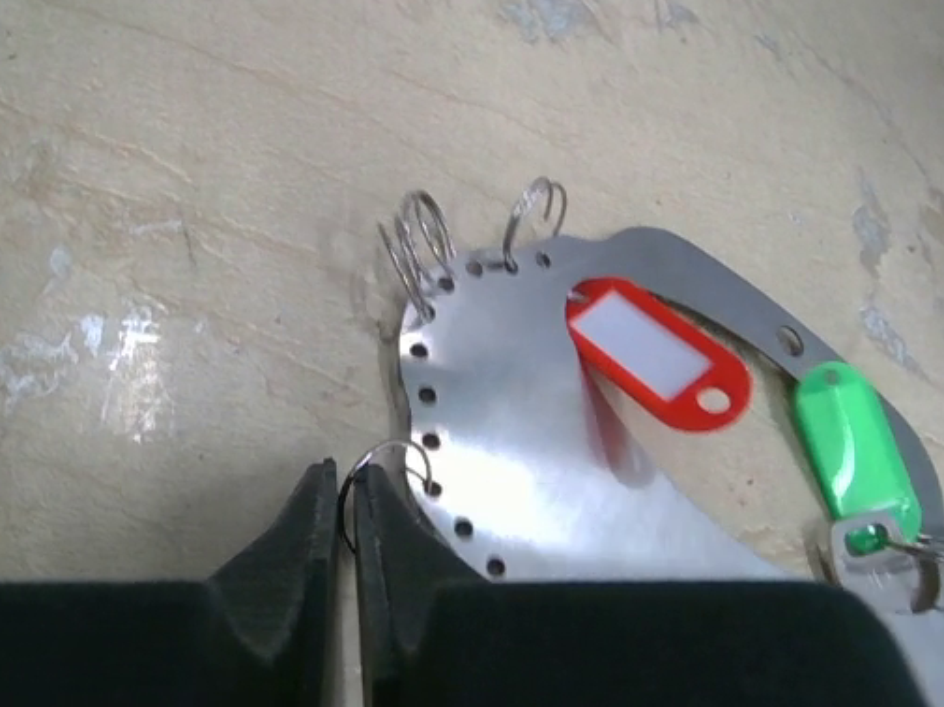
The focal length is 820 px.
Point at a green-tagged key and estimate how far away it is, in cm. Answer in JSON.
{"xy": [862, 476], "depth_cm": 19.2}
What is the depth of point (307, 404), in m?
0.161
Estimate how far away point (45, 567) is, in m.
0.133
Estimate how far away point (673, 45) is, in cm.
25.7
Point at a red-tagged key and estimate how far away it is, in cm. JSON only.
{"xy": [675, 369], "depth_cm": 17.4}
